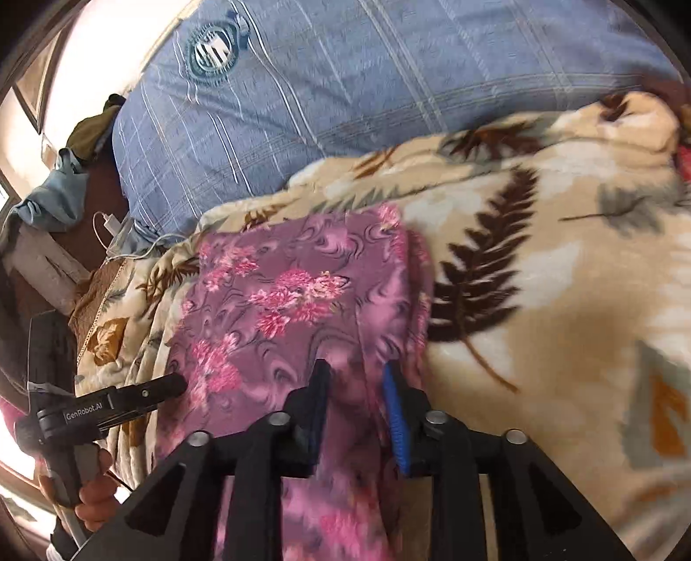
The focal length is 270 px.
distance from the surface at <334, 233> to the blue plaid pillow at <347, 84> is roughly 202 mm
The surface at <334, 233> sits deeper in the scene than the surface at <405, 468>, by 130 mm.
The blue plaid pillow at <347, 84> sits 252 mm from the camera.
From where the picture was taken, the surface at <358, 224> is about 185 mm away.
